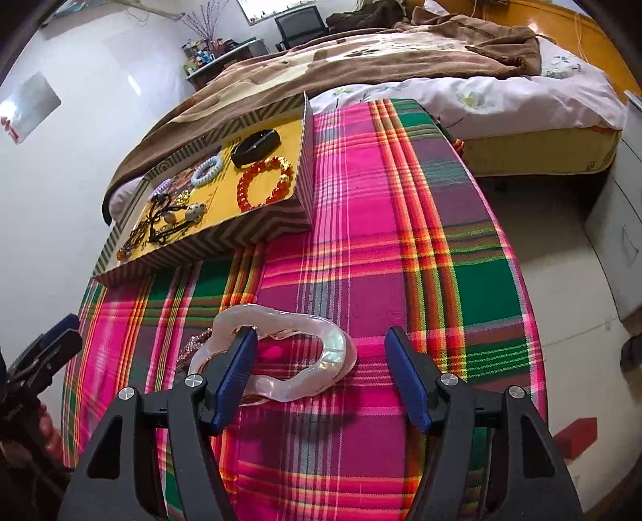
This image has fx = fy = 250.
- depth margin the spot at pixel (309, 306) over the spot at pixel (471, 404): 9.0 centimetres
- deeper of the spot at pixel (337, 411) and the spot at pixel (310, 296): the spot at pixel (310, 296)
- the spot at pixel (195, 206) camera range: 23.5 centimetres
- camera proximity the spot at pixel (443, 313) vs the spot at pixel (208, 148): the spot at pixel (443, 313)
- Euclidean distance the spot at pixel (337, 411) to the spot at pixel (195, 206): 23.4 centimetres
- range the spot at pixel (309, 306) to the spot at pixel (471, 404): 10.7 centimetres
